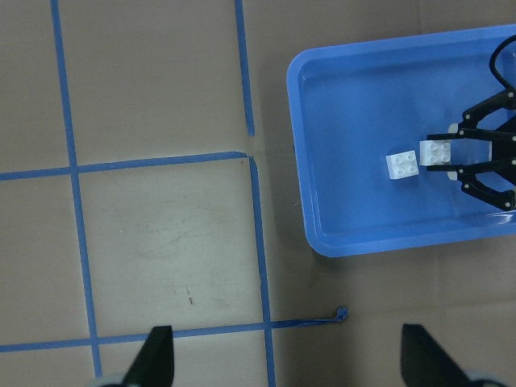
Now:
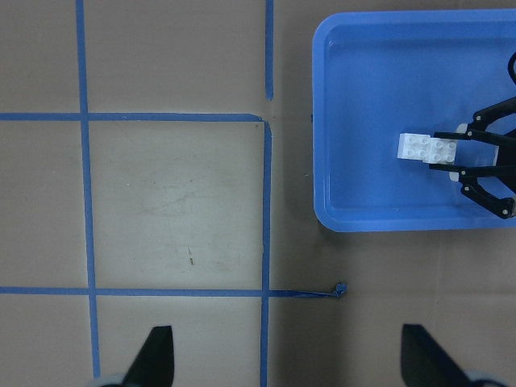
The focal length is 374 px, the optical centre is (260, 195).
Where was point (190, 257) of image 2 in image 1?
[189, 297]
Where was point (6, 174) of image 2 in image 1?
[2, 233]
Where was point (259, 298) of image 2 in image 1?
[262, 331]
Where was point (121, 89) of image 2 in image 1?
[107, 140]
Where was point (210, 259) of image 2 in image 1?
[209, 297]
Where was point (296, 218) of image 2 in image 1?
[290, 248]
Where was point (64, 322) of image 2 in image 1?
[68, 375]
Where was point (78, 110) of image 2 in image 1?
[67, 164]
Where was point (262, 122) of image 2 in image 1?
[247, 158]
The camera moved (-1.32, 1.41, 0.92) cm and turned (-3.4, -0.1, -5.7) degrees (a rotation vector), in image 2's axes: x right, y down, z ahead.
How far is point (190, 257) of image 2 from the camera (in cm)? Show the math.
Match in image 1: (189, 297)
Lens distortion: small
Corrected for the turn = (189, 297) rotated by (3.4, 0.1, 5.7) degrees = (182, 266)
Parallax in y = 266 - 257 = 9 px, too small to triangulate
Depth by eye: about 51.2 cm
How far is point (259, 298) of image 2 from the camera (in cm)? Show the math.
Match in image 1: (262, 331)
Lens distortion: small
Corrected for the turn = (262, 331) rotated by (3.4, 0.1, 5.7) degrees = (250, 306)
Parallax in x = 250 - 259 = -9 px, too small to triangulate
Depth by eye: about 51.8 cm
